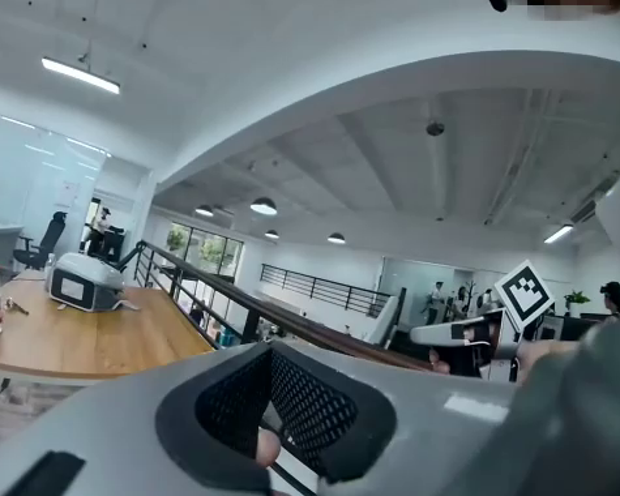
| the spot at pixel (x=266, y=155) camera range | 410 cm |
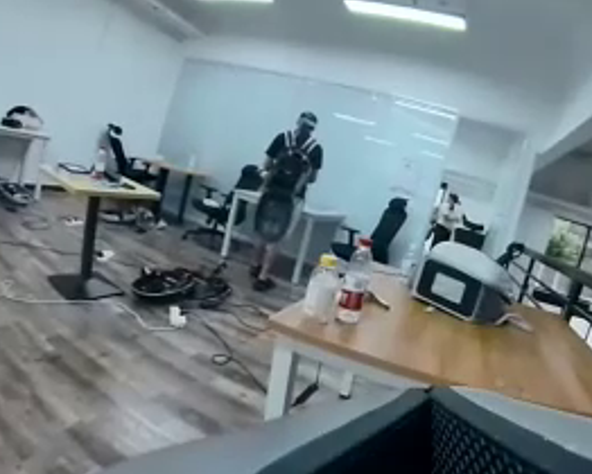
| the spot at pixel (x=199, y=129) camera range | 526 cm |
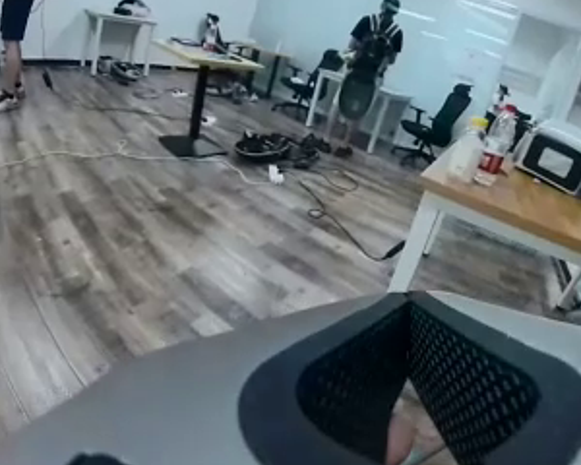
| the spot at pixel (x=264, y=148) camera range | 235 cm |
